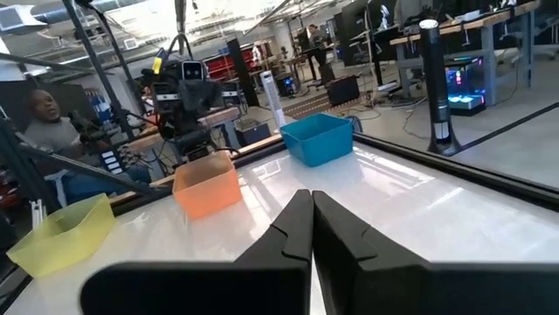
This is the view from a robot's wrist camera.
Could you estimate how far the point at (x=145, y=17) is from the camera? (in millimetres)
3891 millimetres.
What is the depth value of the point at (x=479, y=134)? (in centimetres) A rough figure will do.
234 centimetres.
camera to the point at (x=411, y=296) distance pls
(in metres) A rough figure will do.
0.04 metres.
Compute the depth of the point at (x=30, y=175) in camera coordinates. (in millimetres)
636 millimetres.
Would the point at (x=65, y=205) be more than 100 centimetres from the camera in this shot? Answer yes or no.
No.
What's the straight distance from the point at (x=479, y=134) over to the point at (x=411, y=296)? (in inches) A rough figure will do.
112 inches.
